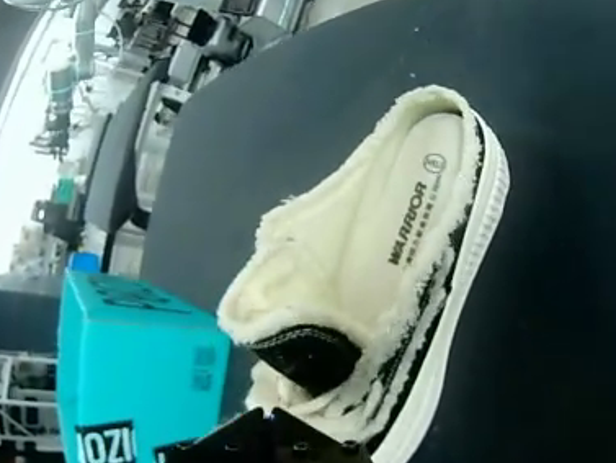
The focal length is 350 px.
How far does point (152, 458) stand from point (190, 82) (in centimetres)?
316.7

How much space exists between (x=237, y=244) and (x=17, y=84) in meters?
5.74

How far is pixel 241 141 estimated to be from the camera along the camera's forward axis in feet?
1.41

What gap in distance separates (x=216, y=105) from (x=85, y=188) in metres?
2.44

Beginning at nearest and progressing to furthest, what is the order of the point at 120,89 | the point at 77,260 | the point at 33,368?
the point at 77,260 → the point at 33,368 → the point at 120,89

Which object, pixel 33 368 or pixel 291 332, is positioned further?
pixel 33 368

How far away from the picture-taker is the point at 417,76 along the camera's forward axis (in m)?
0.25

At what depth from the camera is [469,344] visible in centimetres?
17.7

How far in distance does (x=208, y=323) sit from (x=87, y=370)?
13.8cm

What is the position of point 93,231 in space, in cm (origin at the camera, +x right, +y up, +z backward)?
(-101.7, 3.4, -143.2)

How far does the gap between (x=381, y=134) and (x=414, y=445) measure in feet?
0.61

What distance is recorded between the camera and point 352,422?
13.7cm

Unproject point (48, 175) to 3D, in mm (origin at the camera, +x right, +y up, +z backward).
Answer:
(-3786, 1014, -4047)

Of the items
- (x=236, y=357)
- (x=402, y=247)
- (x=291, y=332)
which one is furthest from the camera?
(x=236, y=357)

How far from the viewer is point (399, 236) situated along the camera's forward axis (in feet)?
0.66

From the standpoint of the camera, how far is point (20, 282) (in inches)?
52.43

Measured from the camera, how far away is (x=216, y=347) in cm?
32.9

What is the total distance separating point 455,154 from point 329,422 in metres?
0.15

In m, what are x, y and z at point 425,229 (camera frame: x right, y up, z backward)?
(0.065, 0.002, -0.185)

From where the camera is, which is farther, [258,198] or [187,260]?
[187,260]

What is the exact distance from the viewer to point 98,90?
4178 mm

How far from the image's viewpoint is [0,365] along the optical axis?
2.76 metres

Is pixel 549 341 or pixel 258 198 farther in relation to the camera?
pixel 258 198
